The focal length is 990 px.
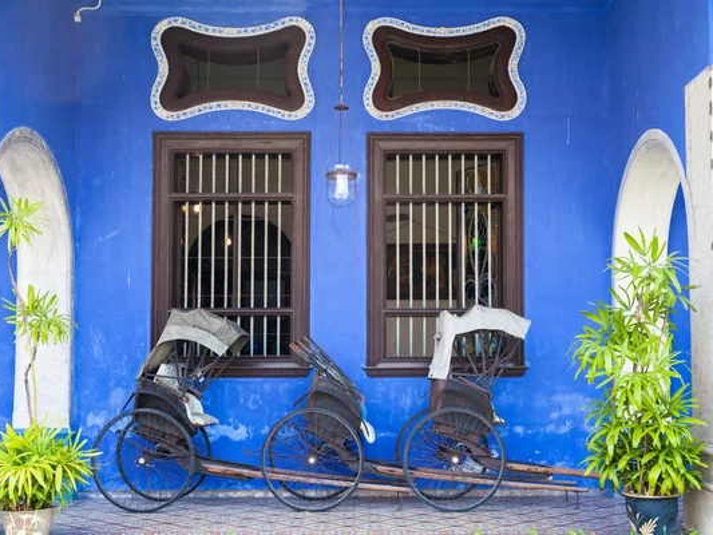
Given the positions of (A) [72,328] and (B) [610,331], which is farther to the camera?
(A) [72,328]

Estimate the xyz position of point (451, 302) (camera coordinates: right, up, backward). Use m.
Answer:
(0.84, -0.31, -8.82)

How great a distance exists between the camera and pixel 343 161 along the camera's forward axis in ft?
28.5

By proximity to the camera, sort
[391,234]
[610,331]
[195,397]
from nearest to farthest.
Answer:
[610,331]
[195,397]
[391,234]

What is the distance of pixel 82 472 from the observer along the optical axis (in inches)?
260

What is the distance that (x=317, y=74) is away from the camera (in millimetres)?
8762

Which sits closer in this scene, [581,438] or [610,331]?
[610,331]

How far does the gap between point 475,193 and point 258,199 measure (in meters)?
1.91

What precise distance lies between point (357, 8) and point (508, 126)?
5.58 feet

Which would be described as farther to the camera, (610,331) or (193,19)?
(193,19)

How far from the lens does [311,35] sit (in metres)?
8.78

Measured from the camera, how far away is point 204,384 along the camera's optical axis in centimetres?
816

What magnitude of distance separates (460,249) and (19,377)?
398cm

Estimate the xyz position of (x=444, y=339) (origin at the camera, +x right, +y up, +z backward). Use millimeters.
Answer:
(691, -560, -7775)

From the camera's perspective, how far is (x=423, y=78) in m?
9.03

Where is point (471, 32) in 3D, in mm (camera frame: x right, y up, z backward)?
(1024, 2090, -8850)

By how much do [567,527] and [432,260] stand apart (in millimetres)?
2758

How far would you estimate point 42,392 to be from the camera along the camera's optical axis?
27.6 ft

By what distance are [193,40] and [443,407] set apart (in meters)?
3.93

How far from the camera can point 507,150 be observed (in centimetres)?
874

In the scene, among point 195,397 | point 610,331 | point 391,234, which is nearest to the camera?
point 610,331

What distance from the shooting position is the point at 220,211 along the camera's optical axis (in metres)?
8.84

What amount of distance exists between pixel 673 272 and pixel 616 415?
103cm
